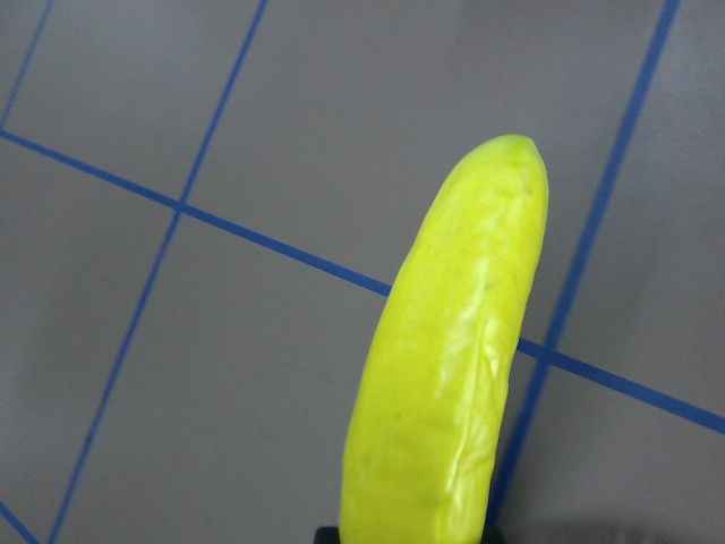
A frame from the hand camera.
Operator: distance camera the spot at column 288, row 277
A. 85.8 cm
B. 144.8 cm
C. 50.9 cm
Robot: C. 50.9 cm
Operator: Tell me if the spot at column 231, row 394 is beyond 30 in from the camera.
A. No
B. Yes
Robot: A. No
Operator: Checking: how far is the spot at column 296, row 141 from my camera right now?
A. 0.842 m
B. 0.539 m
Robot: B. 0.539 m
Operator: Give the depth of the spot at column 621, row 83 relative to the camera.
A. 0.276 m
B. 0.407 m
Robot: B. 0.407 m
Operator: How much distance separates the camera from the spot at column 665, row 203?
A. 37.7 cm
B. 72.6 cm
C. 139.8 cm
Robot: A. 37.7 cm
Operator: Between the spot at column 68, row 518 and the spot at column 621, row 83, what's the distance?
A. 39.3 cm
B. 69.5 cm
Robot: B. 69.5 cm
